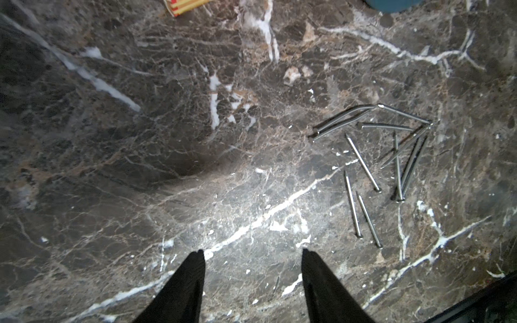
Is the nail at (365, 167) left or right of the robot hand?
=> The nail at (365, 167)? right.
From the tips of the fingers, how far forward along the approach axis is the nail at (365, 167)? A rough figure will do.
=> 10 cm more.
